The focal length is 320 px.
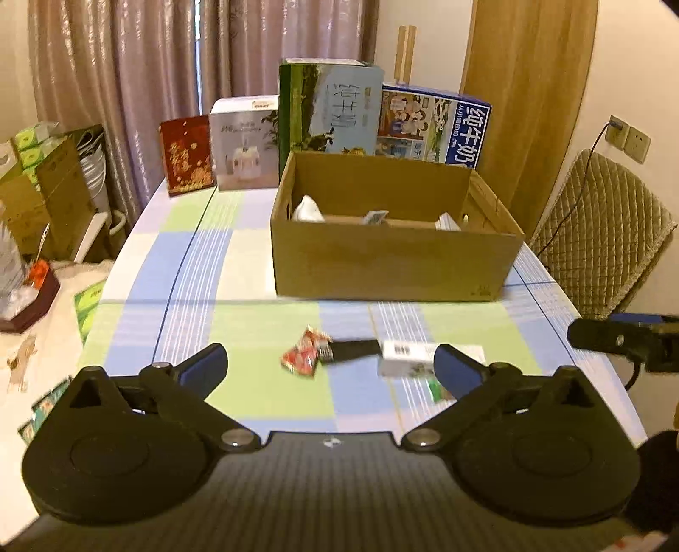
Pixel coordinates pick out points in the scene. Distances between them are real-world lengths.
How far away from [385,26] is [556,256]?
3.681ft

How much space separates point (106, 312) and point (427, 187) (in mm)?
575

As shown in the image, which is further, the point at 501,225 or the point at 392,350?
the point at 501,225

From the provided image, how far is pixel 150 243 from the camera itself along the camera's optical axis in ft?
1.639

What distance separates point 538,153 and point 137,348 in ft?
3.779

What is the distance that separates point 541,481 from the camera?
0.039 metres

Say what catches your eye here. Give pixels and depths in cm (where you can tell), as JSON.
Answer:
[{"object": "white package", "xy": [246, 145], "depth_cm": 58.2}, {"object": "red packet", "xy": [301, 356], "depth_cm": 35.1}, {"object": "green packet", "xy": [436, 388]}, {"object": "table", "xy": [262, 390], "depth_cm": 33.0}, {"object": "black stick", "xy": [354, 349], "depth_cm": 36.1}, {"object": "chair", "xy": [602, 229]}]

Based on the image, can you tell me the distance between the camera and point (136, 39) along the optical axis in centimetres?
95.1

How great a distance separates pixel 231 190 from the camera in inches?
25.42

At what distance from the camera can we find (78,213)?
38.48 inches

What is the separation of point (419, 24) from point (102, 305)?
114.4 cm

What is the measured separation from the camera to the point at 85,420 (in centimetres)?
5.2

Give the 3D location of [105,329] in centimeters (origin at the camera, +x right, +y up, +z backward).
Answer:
(-32.0, -8.6, -35.9)

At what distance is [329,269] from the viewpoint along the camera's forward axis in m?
0.399

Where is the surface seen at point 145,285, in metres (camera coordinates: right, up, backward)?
(-0.286, -0.026, -0.429)

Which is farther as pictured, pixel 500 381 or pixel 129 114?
pixel 129 114

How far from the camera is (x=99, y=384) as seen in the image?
0.227 feet

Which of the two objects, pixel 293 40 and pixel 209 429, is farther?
pixel 293 40
